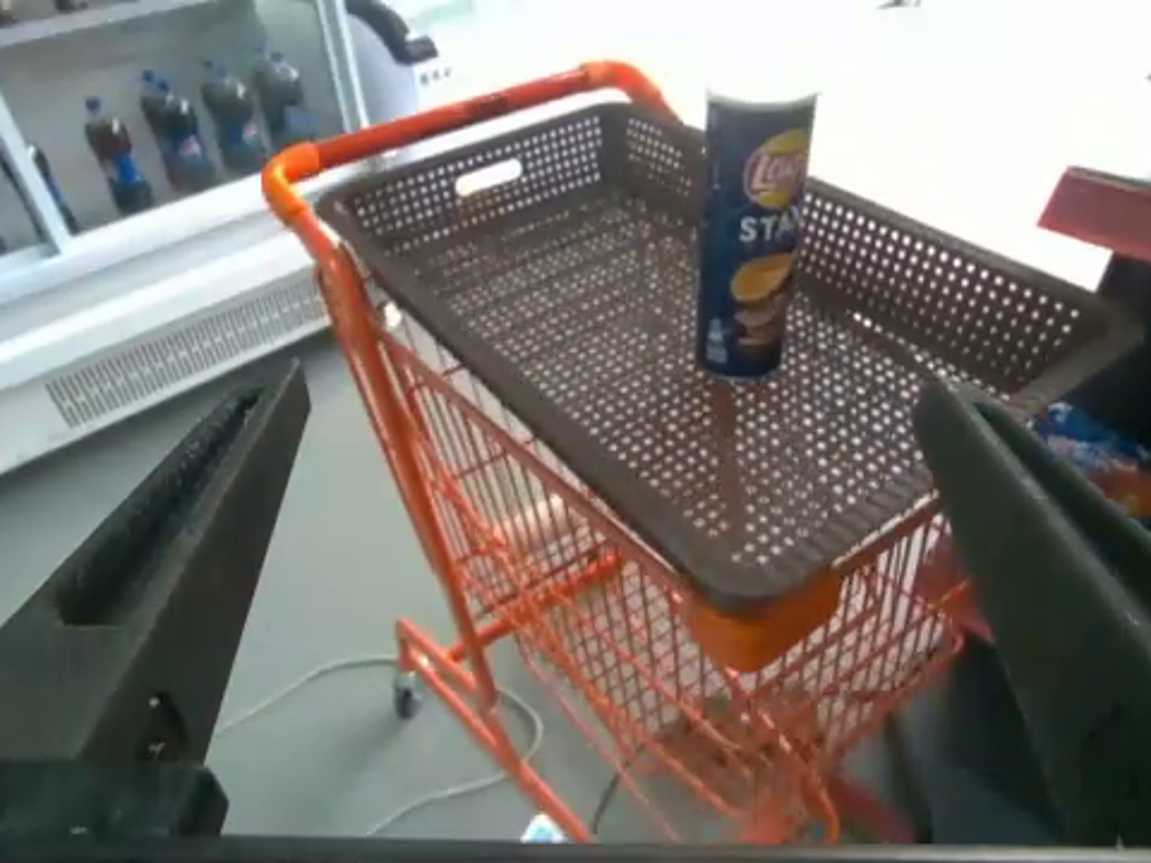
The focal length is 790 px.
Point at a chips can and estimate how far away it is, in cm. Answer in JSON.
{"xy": [756, 233], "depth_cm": 39.2}
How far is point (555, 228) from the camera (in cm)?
57.9
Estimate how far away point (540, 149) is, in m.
0.579
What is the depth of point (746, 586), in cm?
31.2
